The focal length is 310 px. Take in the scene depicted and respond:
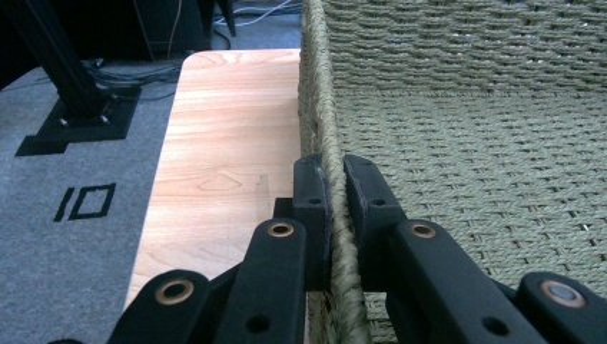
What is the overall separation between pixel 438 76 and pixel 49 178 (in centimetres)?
116.0

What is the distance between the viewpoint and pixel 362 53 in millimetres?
275

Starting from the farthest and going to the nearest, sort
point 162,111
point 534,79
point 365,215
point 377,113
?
point 162,111
point 534,79
point 377,113
point 365,215

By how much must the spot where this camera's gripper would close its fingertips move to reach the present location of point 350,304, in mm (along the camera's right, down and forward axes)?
(1, 23, -42)

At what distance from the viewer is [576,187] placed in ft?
0.77

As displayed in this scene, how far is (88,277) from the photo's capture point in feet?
2.56

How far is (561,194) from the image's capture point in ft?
0.75

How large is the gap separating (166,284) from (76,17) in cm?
137.4

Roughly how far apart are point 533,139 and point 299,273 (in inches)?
11.40

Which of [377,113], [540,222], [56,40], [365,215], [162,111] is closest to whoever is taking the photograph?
[365,215]

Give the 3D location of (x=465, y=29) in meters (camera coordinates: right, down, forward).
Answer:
(0.139, -0.122, 0.264)

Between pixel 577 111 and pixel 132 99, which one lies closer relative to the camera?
pixel 577 111

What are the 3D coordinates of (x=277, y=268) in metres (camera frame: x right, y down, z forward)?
(-0.005, 0.019, 0.061)

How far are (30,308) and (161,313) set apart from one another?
0.96 meters

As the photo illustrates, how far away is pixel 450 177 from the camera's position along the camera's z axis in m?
0.23

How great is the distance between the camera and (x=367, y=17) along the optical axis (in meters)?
0.25

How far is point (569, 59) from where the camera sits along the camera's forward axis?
291mm

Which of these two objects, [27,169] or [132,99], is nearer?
[27,169]

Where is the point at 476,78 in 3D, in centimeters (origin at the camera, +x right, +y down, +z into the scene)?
(16.5, -9.0, 29.7)

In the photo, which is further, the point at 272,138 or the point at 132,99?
the point at 132,99

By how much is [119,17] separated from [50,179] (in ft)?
1.95

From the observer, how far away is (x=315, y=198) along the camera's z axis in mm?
83

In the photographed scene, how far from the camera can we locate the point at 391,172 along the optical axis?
23.4 cm

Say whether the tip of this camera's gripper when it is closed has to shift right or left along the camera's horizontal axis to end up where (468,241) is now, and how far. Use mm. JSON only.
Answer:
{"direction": "right", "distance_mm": 97}

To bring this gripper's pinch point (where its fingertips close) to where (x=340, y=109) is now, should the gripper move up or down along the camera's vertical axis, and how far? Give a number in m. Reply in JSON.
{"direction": "up", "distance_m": 0.063}

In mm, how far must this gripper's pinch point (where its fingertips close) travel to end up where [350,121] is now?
166

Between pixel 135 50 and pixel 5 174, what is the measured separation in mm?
596
